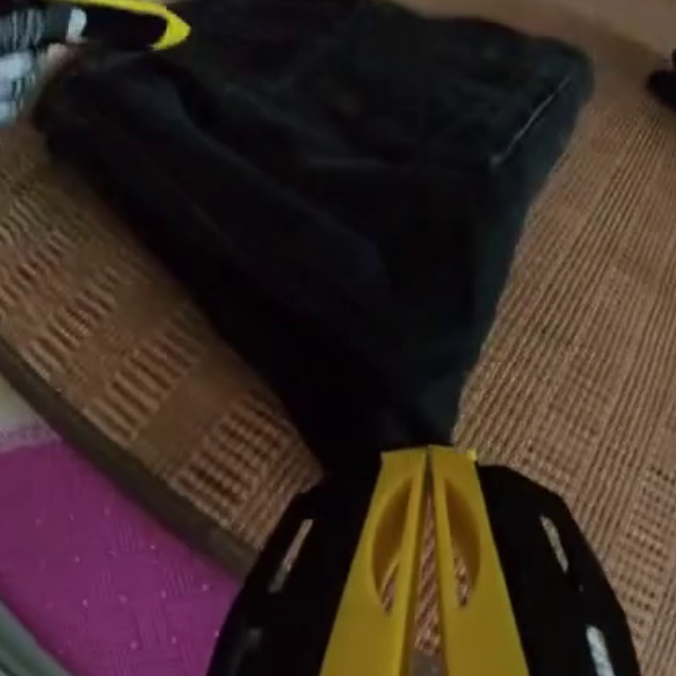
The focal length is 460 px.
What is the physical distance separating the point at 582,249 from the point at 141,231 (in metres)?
0.35

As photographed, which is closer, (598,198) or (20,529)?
(20,529)

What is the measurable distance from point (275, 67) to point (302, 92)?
65 mm

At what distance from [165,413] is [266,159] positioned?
0.20 meters

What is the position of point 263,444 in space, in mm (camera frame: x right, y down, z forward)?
(-43, 58, 260)

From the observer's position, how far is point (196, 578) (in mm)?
230

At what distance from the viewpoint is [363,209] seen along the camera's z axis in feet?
1.03

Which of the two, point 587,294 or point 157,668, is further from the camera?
point 587,294

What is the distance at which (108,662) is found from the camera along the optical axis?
0.674 feet

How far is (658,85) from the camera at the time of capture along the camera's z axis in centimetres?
51.7

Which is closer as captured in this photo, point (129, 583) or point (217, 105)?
point (129, 583)

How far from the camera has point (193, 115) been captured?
1.319ft

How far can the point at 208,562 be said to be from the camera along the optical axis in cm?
23.3

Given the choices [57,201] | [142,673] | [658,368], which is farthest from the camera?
[57,201]

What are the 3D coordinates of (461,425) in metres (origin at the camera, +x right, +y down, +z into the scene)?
(0.072, 0.050, 0.265)

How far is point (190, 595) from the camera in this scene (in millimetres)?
225

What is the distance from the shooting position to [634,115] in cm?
48.0

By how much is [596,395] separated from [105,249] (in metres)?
0.38

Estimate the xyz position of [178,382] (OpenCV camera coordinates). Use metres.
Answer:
(-0.099, 0.024, 0.286)

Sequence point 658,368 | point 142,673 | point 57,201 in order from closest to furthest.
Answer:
point 142,673 → point 658,368 → point 57,201

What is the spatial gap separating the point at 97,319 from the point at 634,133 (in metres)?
0.56

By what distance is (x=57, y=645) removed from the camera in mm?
210

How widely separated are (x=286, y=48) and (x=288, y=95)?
0.370 ft
